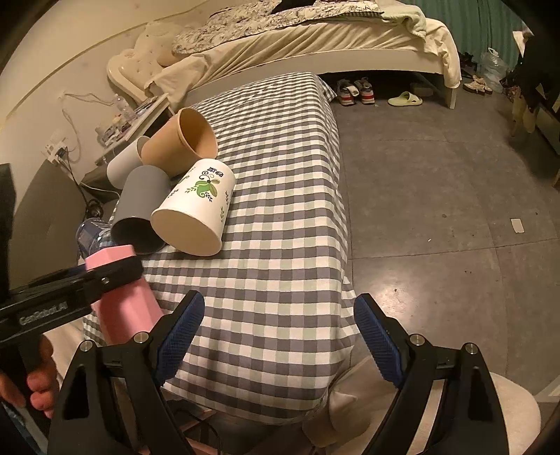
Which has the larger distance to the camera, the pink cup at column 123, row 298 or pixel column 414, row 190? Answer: pixel column 414, row 190
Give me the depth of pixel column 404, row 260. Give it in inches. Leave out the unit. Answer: 24.4
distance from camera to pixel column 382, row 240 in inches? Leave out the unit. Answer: 26.5
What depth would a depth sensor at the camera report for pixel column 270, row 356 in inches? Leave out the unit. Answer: 5.6
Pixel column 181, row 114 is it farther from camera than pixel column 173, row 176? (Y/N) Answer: N.
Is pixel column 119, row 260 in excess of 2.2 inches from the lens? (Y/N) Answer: Y.
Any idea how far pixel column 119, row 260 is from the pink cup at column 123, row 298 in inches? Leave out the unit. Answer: 1.1
